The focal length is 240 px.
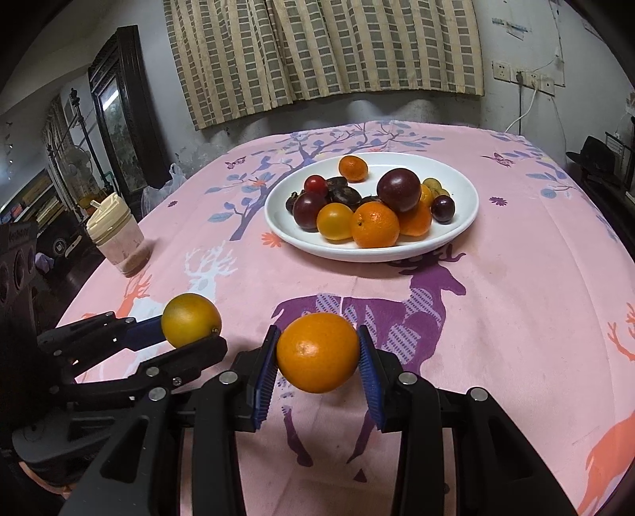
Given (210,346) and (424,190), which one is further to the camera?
(424,190)

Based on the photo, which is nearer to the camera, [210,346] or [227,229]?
[210,346]

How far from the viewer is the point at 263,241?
28.1 cm

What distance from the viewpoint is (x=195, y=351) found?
4.48 inches

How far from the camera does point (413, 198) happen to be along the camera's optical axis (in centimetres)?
19.0

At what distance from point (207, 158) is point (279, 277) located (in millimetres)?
1147

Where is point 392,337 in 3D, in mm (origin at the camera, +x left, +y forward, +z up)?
(-53, 166, -49)

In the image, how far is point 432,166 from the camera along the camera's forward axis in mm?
307

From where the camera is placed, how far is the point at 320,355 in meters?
0.093

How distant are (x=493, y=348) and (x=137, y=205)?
6.648 feet

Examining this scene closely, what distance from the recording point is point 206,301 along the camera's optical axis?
5.33 inches

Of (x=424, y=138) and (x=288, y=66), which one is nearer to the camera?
(x=424, y=138)

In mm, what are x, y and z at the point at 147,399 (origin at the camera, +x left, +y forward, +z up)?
(58, 59, -44)

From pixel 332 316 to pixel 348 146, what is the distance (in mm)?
467

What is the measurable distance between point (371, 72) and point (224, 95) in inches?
28.14

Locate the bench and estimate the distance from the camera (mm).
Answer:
(516, 316), 145 mm

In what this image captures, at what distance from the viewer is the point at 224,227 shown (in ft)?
1.107

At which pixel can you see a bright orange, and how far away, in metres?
[318, 351], 0.094 metres

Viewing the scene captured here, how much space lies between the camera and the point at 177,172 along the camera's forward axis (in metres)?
1.111
